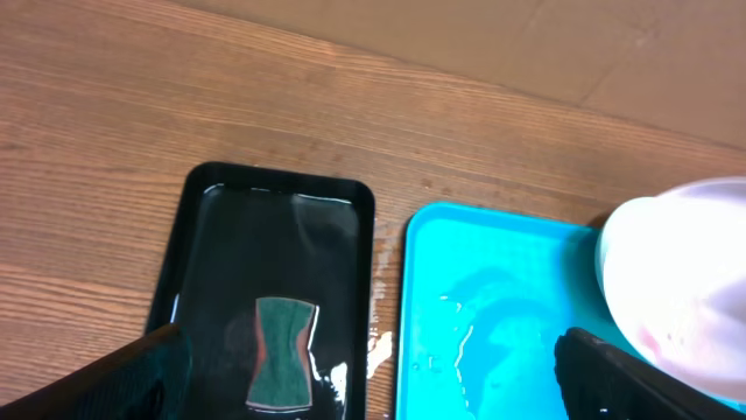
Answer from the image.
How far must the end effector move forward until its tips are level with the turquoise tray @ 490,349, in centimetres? 22.0 cm
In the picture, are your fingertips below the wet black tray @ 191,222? Yes
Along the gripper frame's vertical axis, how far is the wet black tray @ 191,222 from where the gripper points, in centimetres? 10.5 cm down
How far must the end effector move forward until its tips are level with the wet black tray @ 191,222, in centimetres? 26.5 cm
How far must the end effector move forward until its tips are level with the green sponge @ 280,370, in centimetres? 16.2 cm
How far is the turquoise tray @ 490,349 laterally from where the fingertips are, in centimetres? 12.1 cm right
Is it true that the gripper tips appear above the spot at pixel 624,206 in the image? No
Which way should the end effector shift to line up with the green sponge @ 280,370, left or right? Left
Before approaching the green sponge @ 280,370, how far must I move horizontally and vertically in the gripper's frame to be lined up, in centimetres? 8.1 cm left, then 19.6 cm down
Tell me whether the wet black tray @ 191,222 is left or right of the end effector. Left
